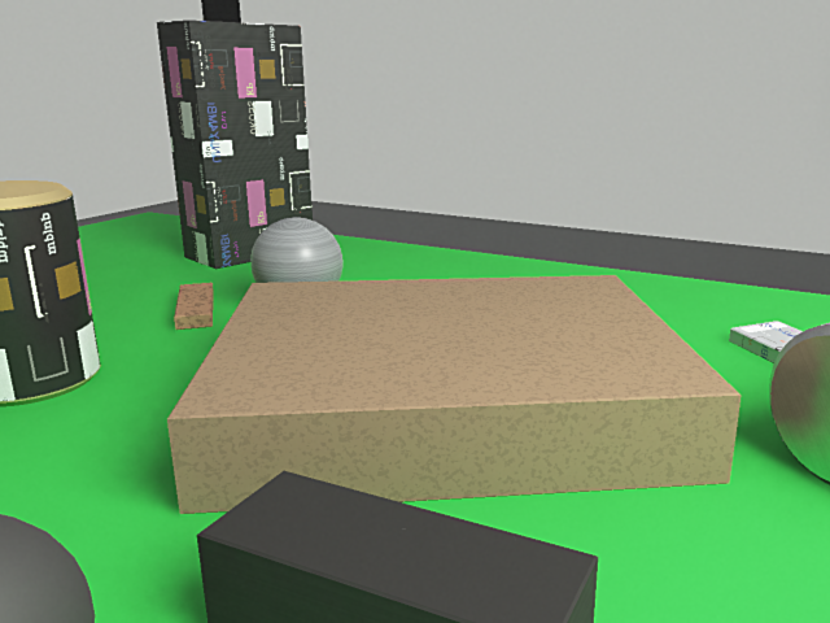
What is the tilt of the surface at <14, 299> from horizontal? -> 90°
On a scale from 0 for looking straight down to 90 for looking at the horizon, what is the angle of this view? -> 72°
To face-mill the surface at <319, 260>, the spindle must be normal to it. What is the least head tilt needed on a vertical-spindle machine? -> 76°
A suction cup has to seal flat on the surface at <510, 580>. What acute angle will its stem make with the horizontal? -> 90°
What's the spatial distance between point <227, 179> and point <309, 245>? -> 172 mm
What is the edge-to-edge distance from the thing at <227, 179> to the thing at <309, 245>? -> 107 mm
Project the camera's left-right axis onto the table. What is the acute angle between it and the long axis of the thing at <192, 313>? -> 77°
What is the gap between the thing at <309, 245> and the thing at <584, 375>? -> 56 mm
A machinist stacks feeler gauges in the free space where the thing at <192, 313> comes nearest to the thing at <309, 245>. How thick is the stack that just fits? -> 34 mm
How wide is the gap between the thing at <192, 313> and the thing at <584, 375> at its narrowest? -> 58 mm
